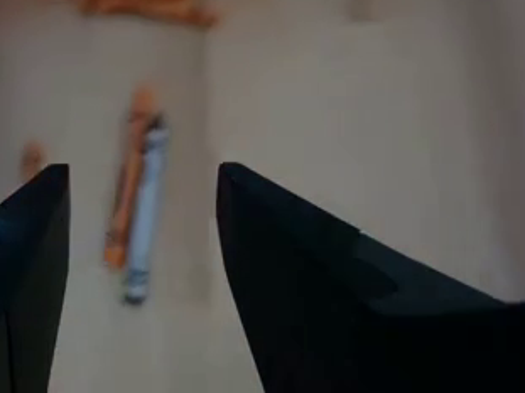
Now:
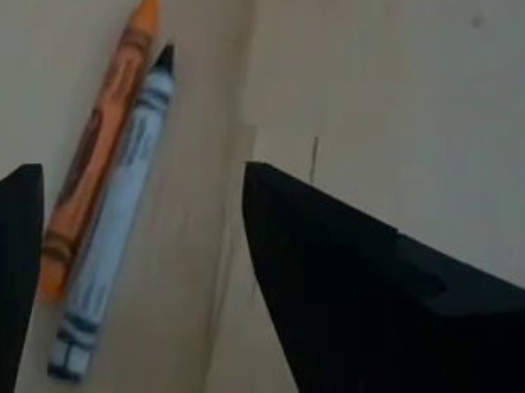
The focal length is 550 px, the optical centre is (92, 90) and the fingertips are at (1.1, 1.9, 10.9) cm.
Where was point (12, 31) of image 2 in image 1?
[70, 126]
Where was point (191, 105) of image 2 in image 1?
[177, 145]
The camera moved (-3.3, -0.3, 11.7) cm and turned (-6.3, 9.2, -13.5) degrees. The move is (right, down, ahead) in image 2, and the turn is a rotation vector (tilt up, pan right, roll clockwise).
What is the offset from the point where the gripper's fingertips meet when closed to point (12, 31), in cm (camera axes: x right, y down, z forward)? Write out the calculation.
Match in image 1: (70, 126)
Lens distortion: small
With the camera's turn undone = (70, 126) rotated by (6.3, -9.2, 13.5) degrees = (-20, 49)
Shift in x = -20 - 12 = -32 px
Pixels from centre = -20 - 92 = -112 px
Depth = (focal length * move right - pixels from centre * move ahead) / shift = (550 * (-3.3) - (-112) * 11.7) / (-32) = (-1815 - (-1310.4)) / (-32) = -504.6 / (-32) = 15.8 cm
Right of the camera = (x - centre x) * depth / focal length = (12 - 92) * 15.8 / 550 = -2.3 cm
Down from the camera = (y - centre y) * depth / focal length = (31 - 90) * 15.8 / 550 = -1.7 cm
From the fingertips = (right, down, depth) - fingertips = (-2.3, -1.7, 15.8) - (1.1, 1.9, 10.9) = (-3.4, -3.6, 4.9) cm
Is that point where the fingertips would close? no
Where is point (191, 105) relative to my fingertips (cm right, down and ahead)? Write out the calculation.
Match in image 1: (177, 145)
Lens distortion: small
With the camera's turn undone = (177, 145) rotated by (6.3, -9.2, 13.5) degrees = (81, 92)
Shift in x = 81 - 191 = -110 px
Pixels from centre = 81 - 92 = -11 px
Depth = (focal length * move right - pixels from centre * move ahead) / shift = (550 * (-3.3) - (-11) * 11.7) / (-110) = (-1815 - (-128.7)) / (-110) = -1686.3 / (-110) = 15.3 cm
Right of the camera = (x - centre x) * depth / focal length = (191 - 92) * 15.3 / 550 = 2.8 cm
Down from the camera = (y - centre y) * depth / focal length = (105 - 90) * 15.3 / 550 = 0.4 cm
From the fingertips = (right, down, depth) - fingertips = (2.8, 0.4, 15.3) - (1.1, 1.9, 10.9) = (1.7, -1.5, 4.4) cm
Is that point where the fingertips would close? no
